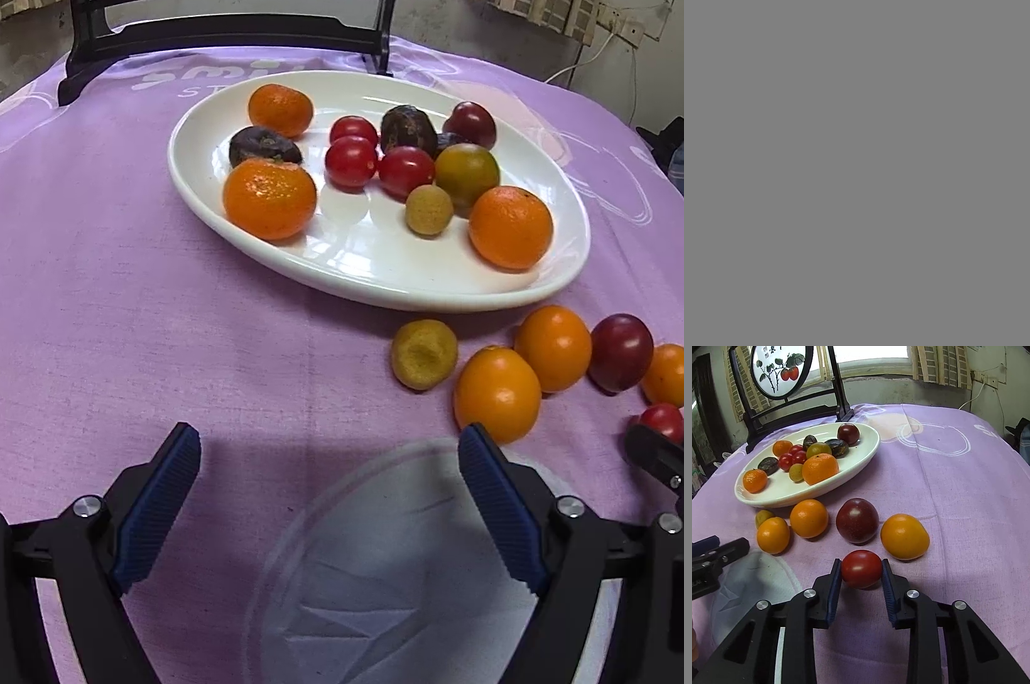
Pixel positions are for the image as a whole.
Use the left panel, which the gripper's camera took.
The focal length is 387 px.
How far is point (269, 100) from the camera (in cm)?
21.3
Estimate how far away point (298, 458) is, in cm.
13.1
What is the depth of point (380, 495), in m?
0.127
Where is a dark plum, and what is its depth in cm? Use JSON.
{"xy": [622, 352], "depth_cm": 14.4}
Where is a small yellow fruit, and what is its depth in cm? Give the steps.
Location: (424, 353)
Edge pixels: (423, 319), (423, 391)
Span in the image = 391 - 319 = 72 px
Physical span ≈ 2.7 cm
Depth = focal length * physical span / span in the image = 387 * 2.7 / 72 = 14.5 cm
